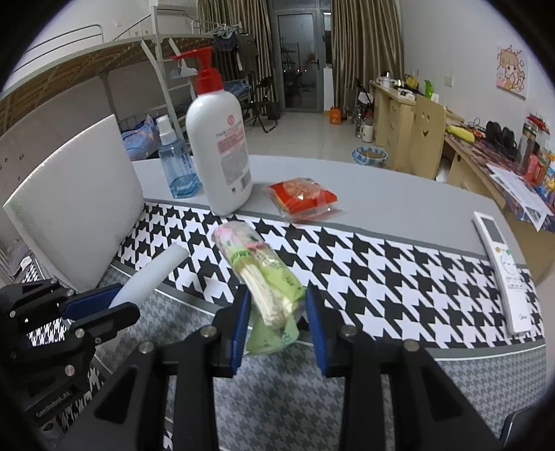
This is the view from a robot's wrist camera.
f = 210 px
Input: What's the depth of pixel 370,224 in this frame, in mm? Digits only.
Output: 229
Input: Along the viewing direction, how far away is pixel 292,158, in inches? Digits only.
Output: 13.9
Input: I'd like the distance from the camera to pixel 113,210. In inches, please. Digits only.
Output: 8.5
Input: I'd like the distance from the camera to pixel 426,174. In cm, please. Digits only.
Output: 74.0
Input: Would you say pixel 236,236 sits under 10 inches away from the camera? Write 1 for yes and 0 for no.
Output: 1
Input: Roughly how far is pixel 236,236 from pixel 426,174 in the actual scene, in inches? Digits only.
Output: 37.8
